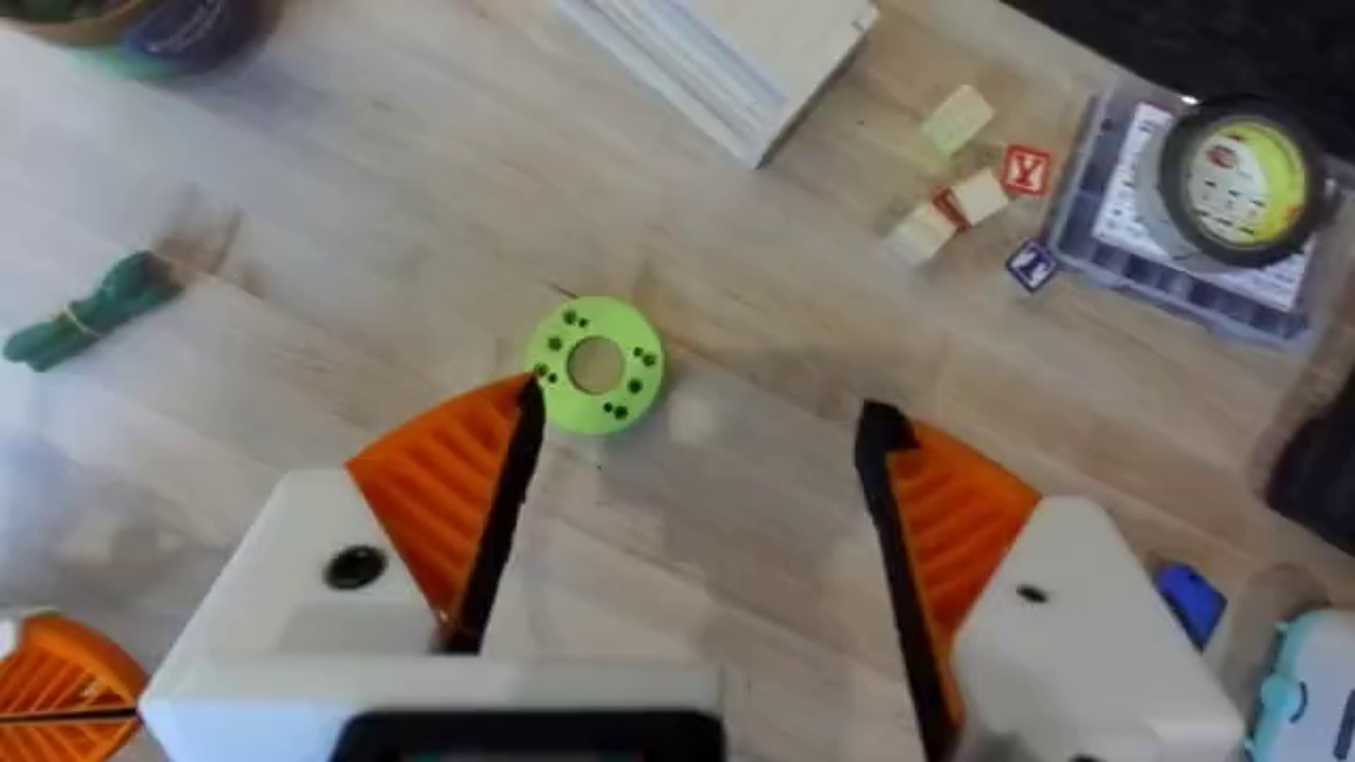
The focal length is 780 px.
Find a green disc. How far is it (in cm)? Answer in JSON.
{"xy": [595, 320], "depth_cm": 49.5}
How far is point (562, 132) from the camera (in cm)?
51.6
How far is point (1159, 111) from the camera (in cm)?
50.8
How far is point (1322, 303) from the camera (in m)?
0.550
